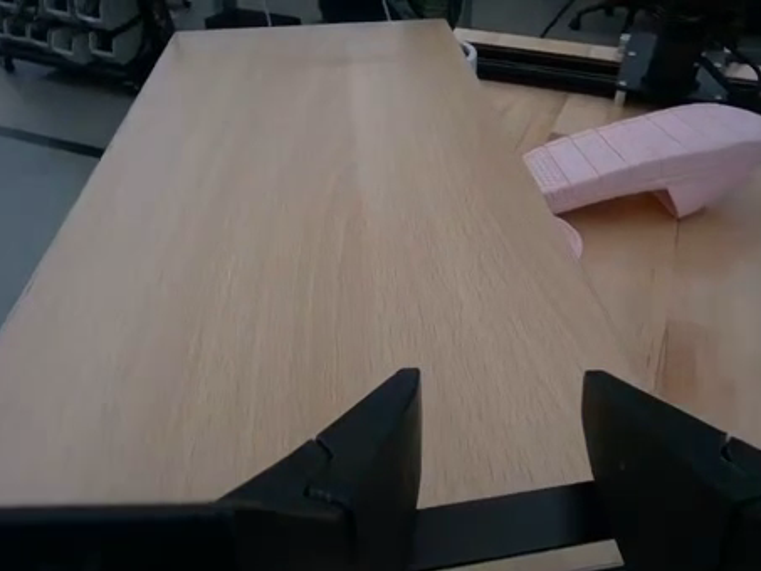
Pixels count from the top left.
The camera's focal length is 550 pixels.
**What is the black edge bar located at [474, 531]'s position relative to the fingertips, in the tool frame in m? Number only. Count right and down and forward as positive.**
[-0.006, 0.025, -0.009]

